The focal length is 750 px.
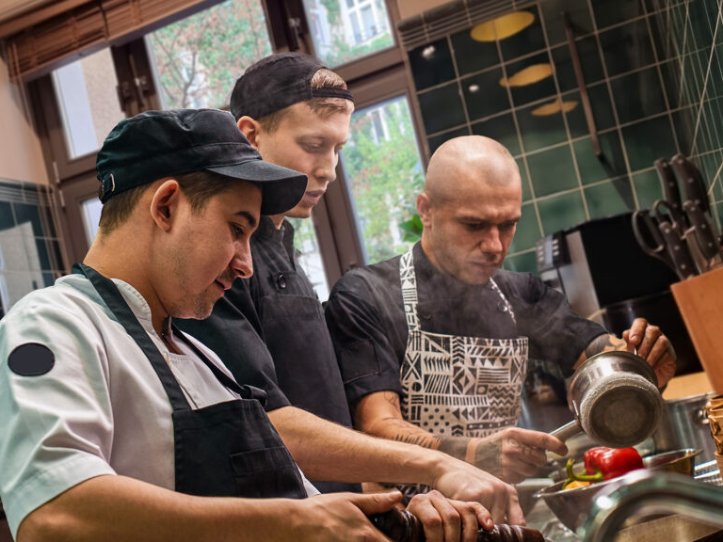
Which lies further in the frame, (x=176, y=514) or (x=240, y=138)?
(x=240, y=138)

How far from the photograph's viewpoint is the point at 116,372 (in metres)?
0.54

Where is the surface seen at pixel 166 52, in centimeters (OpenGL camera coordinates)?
(-24, 27, -94)

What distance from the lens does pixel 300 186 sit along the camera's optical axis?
2.29 ft

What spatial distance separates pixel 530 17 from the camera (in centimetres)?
79

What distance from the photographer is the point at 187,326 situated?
2.21ft

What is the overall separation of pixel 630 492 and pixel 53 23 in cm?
89

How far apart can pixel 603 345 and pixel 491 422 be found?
0.14 m

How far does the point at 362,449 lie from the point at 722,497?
1.51 ft

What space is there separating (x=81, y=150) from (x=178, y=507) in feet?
1.81

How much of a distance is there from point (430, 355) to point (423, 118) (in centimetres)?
25

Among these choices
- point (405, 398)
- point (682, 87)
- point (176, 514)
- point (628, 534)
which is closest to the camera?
point (176, 514)

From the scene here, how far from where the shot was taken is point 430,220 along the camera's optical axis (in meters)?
0.75

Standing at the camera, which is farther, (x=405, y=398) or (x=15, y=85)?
(x=15, y=85)

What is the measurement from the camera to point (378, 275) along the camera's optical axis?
29.4 inches

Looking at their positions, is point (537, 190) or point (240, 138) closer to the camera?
point (240, 138)

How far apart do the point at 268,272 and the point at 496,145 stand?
0.26m

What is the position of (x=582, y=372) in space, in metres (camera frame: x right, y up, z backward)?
(0.21, -0.10, -0.70)

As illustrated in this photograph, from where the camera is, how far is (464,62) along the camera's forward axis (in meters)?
0.79

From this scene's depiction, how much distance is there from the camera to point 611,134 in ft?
2.53

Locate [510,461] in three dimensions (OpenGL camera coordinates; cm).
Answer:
(14, -17, -68)

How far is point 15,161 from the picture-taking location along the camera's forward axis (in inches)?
35.4

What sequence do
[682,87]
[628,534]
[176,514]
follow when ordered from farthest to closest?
1. [682,87]
2. [628,534]
3. [176,514]
